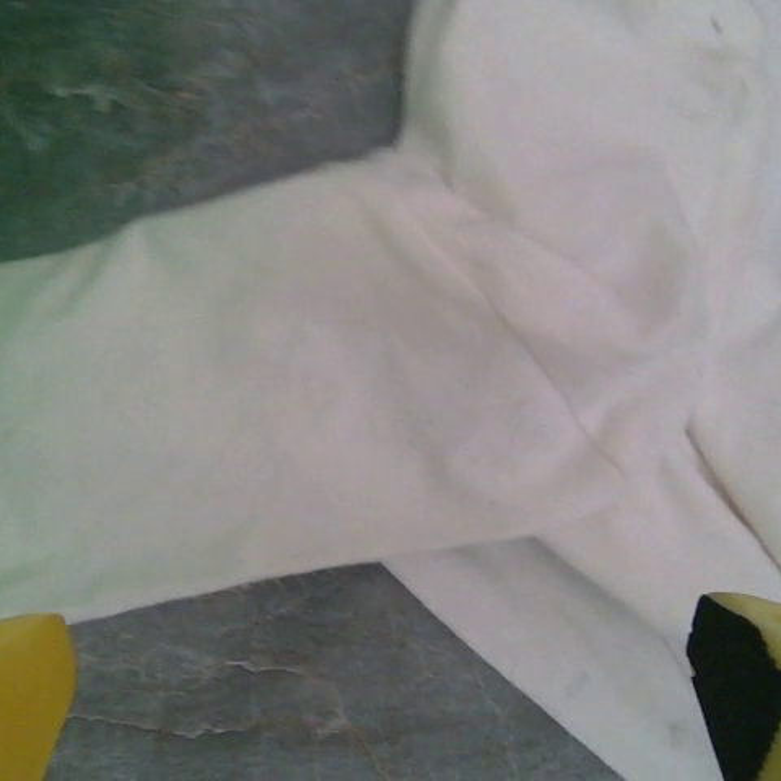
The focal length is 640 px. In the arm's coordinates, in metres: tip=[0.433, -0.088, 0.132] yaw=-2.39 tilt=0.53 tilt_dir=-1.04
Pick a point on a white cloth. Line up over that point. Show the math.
White cloth: pixel (589, 313)
Spot straight below the gripper: (337, 523)
Gap right in the picture ≈ 0.085 m
Gap up in the picture ≈ 0.068 m
Picture right, in the arm's axes = (cos(yaw), sin(yaw)) = (cos(-2.39), sin(-2.39)) = (-0.731, -0.683)
Picture up, in the arm's axes = (-sin(yaw), cos(yaw)) = (0.683, -0.731)
Move = gap right × picture right + gap up × picture up = 0.085 × (-0.731, -0.683) + 0.068 × (0.683, -0.731) = (-0.016, -0.108) m
Goal = tip + move = (0.433, -0.088) + (-0.016, -0.108) = (0.417, -0.196) m
Distance to move = √((-0.016)² + (-0.108)²) = 0.109 m
Lined up already (within 0.02 m)? 0.109 ≥ 0.02, so no
